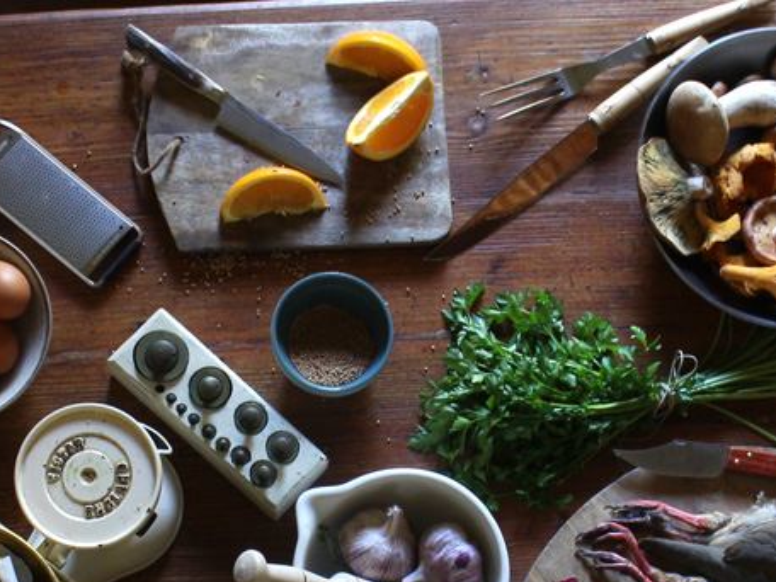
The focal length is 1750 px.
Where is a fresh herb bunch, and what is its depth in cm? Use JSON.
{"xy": [572, 390], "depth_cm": 154.0}
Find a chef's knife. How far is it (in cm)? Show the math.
Location: (562, 155)
Edges: (426, 257), (701, 36)
Size in the image = √((701 − 426)² + (257 − 36)²) = 353 px
Real size ≈ 32.6 cm
Depth = focal length × real size / size in the image = 1750 × 32.6 / 353 = 161.6 cm
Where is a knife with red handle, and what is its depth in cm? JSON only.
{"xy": [739, 463], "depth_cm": 154.5}
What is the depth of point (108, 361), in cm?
154.1
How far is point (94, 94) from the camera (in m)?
1.606
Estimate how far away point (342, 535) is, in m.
1.484
